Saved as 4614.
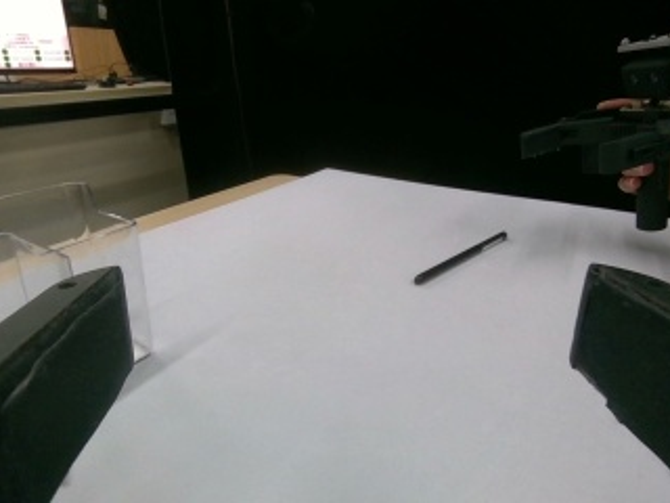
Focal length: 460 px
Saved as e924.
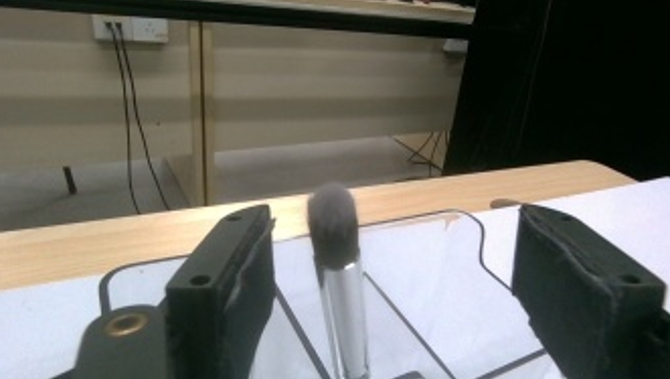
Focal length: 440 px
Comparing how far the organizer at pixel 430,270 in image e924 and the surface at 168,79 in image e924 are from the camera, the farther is the surface at 168,79 in image e924.
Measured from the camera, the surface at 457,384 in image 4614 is 0.268 metres away.
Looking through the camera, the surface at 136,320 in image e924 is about 0.067 metres away.
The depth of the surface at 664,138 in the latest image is 1.167 metres.
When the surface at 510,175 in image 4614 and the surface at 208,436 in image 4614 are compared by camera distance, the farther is the surface at 510,175 in image 4614.
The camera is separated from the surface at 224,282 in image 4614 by 0.373 metres.
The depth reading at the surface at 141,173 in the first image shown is 1.850 metres.
